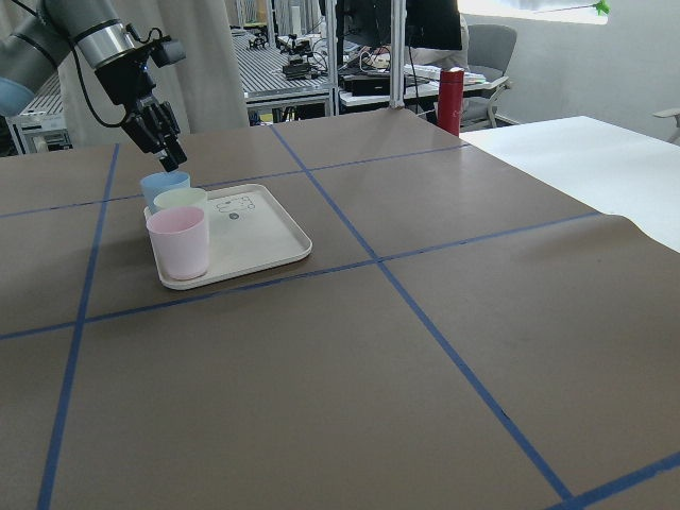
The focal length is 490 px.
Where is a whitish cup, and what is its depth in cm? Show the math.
Location: (177, 228)
Opposite edges: (172, 207), (192, 279)
Span in pixels = sqrt((192 - 172)^2 + (279 - 207)^2) = 75 px
True span ≈ 10.5 cm
Depth = focal length * true span / span in pixels = 490 * 10.5 / 75 = 68.6 cm
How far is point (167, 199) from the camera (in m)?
0.731
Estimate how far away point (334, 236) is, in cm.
77.6
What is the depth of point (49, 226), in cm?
84.8
